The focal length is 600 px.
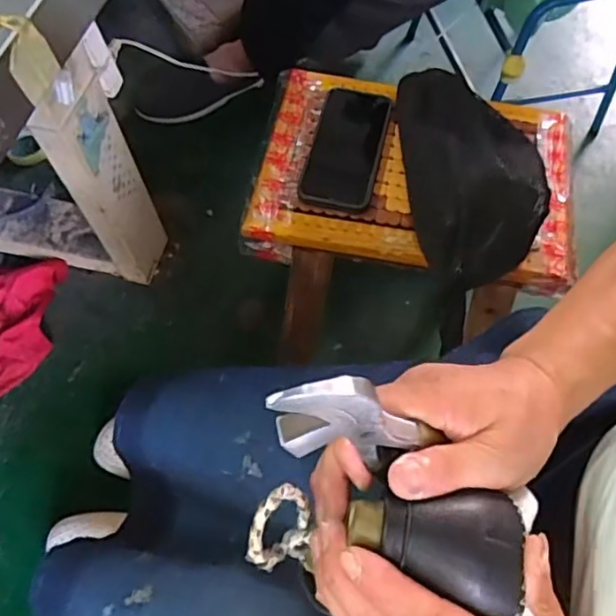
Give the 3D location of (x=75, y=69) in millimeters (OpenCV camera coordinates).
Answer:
(-265, -281, 703)

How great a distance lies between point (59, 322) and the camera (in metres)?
1.109

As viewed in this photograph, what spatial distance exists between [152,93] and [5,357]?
0.613 m

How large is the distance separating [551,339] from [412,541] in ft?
0.461

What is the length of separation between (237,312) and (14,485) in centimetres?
44.4

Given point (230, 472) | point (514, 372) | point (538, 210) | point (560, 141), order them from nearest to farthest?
point (514, 372), point (230, 472), point (538, 210), point (560, 141)

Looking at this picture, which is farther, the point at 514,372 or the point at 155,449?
the point at 155,449

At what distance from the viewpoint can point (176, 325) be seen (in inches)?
43.99

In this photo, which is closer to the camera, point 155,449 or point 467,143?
point 155,449

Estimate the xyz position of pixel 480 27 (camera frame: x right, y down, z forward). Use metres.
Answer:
(0.379, -0.614, 1.228)

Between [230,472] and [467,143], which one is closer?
[230,472]

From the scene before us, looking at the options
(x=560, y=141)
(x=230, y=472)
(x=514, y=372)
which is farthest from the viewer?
(x=560, y=141)

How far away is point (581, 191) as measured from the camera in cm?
120.3

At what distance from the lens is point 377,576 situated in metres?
0.273

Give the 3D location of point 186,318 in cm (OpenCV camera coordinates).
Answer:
(-21.3, 1.1, 113.1)

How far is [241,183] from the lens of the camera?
1323 millimetres

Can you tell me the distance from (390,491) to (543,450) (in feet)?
0.292

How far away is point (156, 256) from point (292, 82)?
0.489 metres

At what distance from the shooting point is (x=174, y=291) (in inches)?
46.19

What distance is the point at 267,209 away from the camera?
647 mm

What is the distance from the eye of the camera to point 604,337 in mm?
331

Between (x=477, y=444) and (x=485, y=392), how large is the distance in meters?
0.027

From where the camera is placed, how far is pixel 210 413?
51.8 cm
